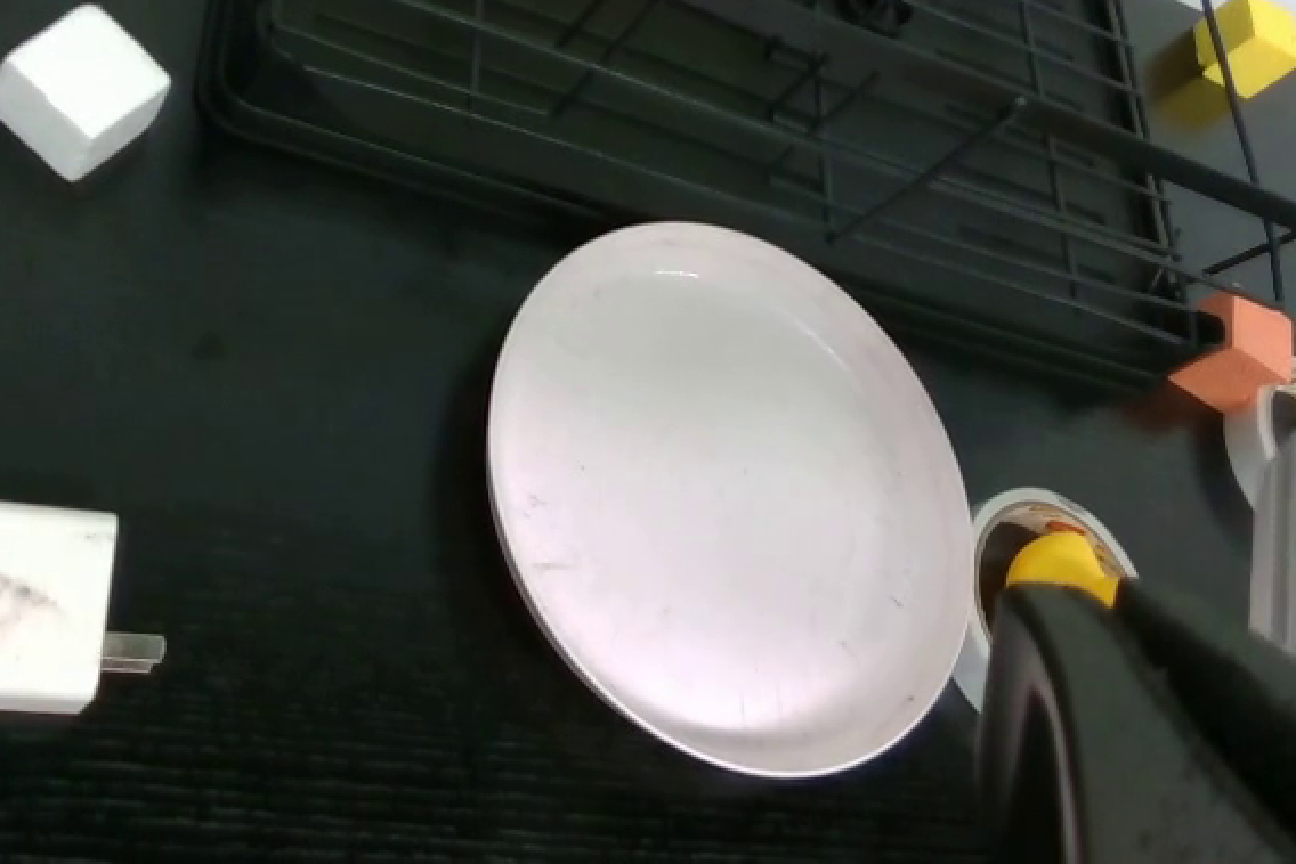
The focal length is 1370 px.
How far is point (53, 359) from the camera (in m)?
0.403
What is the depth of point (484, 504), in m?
0.447
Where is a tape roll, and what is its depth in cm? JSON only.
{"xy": [998, 518], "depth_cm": 53.3}
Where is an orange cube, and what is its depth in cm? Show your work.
Position in the image: (1233, 352)
Opposite edges: (1217, 409), (1260, 306)
Apparent size = sqrt((1260 - 1217)^2 + (409 - 306)^2) = 112 px
Physical size: about 5.0 cm
Distance = focal length * physical size / apparent size = 1370 * 5.0 / 112 = 61.2 cm
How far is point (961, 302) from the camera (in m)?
0.580
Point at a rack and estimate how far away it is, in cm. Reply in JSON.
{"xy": [754, 23], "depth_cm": 41.6}
